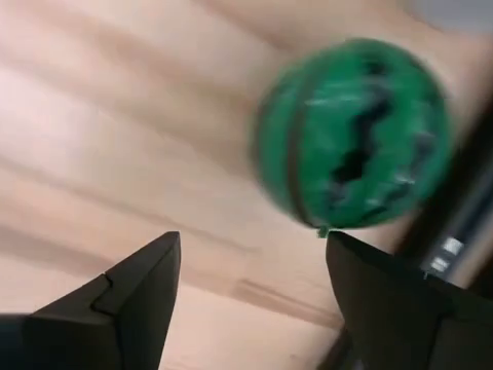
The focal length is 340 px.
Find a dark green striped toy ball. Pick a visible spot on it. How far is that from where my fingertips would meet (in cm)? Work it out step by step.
Where the fingertips would meet: at (260, 245), depth: about 10.9 cm
Dark green striped toy ball: at (351, 143), depth: about 9.5 cm
Ahead = object depth - fingertip depth = 9.5 - 10.9 = -1.4 cm
Right of the fingertips: about 2.5 cm
Down from the fingertips: about -3.1 cm
Total distance = sqrt(ahead^2 + right^2 + down^2) = sqrt((-1.4)^2 + 2.5^2 + (-3.1)^2) = 4.2 cm
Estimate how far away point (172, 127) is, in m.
0.136
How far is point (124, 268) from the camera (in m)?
0.077
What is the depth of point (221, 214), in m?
0.150
